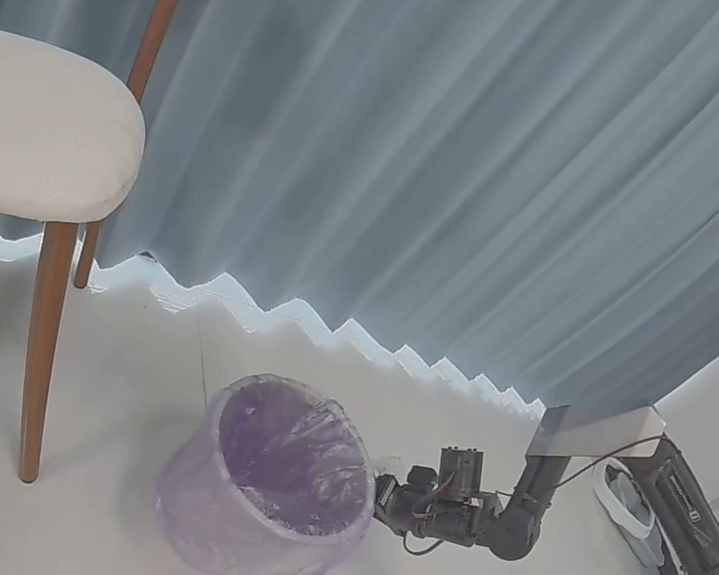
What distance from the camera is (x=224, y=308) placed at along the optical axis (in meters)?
1.031

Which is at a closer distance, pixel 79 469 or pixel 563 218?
pixel 79 469

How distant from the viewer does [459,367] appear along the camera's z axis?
4.527ft

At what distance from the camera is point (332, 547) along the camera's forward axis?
441 millimetres

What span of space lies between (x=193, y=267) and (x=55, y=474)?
0.541m

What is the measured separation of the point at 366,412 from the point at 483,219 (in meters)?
0.540

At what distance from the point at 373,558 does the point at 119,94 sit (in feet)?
2.756

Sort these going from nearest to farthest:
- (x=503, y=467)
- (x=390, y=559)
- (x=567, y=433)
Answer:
(x=567, y=433) → (x=390, y=559) → (x=503, y=467)

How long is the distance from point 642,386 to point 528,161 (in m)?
1.435

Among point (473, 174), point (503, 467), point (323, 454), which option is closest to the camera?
point (323, 454)

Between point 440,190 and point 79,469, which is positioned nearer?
point 79,469

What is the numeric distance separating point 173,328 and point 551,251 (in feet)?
3.190

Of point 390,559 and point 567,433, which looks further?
point 390,559

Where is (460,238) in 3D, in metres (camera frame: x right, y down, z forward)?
(0.242, -0.121, 1.084)

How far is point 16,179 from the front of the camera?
24.0 cm

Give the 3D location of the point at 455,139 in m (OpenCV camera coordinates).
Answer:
(0.208, -0.319, 0.960)

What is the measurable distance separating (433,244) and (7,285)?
0.906m

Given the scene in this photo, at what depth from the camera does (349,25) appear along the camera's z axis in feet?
2.316

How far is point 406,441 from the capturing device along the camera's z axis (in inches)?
41.40

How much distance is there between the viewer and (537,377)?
5.100 ft

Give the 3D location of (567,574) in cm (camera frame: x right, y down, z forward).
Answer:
(67.7, 80.3, 109.5)

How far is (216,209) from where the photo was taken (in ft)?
2.846

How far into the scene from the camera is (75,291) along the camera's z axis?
792 millimetres
